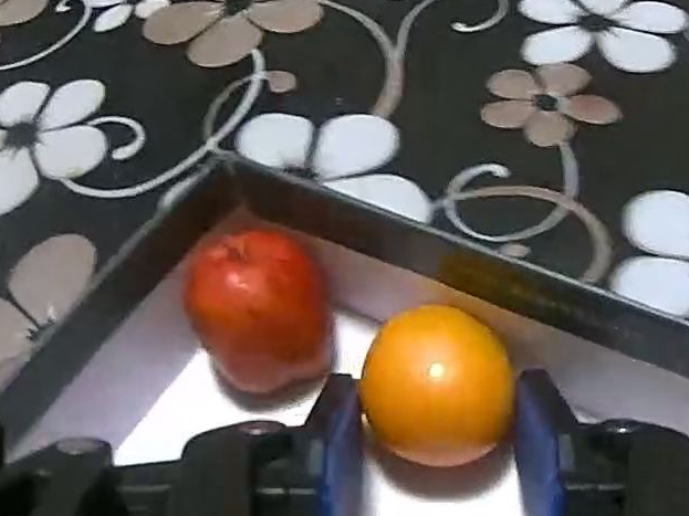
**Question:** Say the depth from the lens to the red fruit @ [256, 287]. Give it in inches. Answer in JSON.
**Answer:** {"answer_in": 6.6}

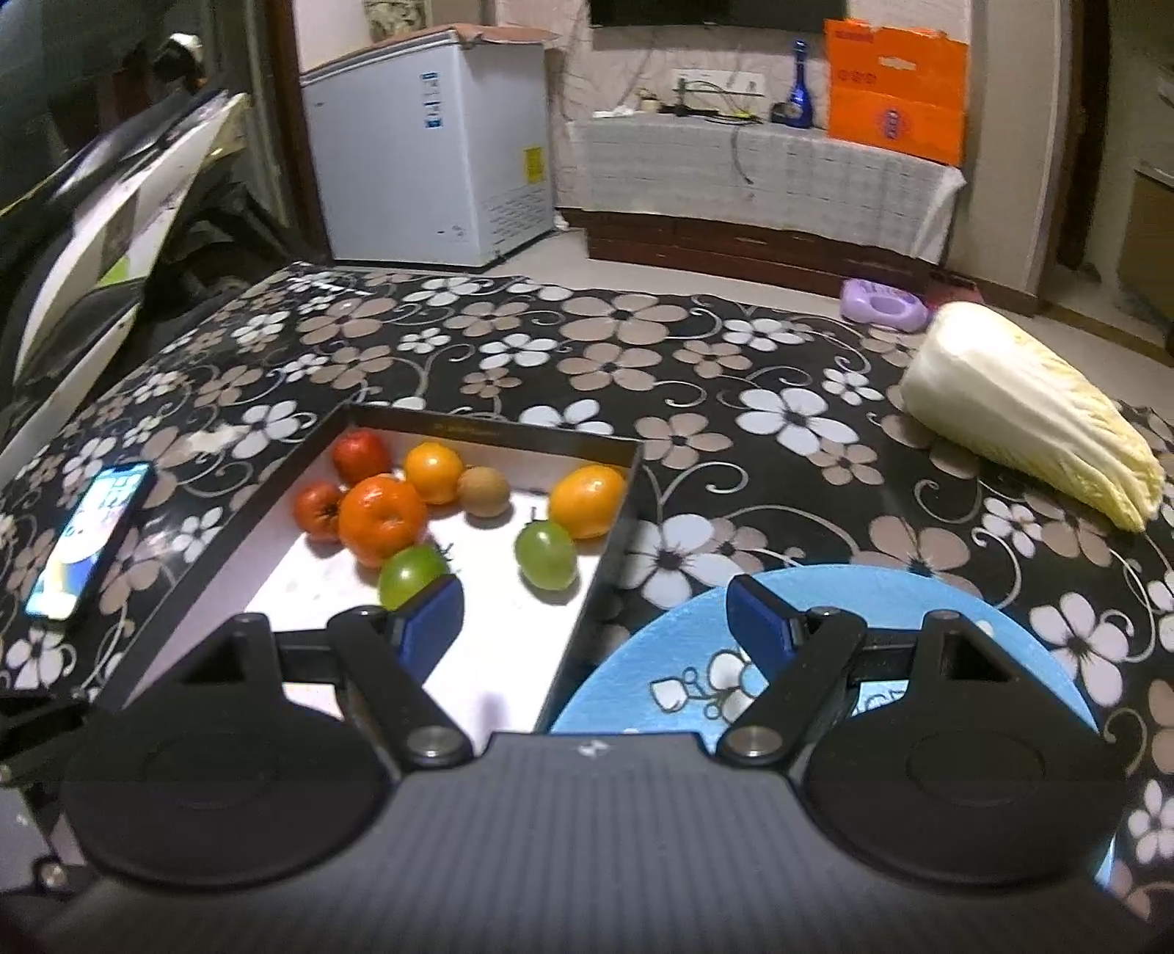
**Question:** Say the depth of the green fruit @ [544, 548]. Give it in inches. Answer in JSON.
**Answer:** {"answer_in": 8.8}

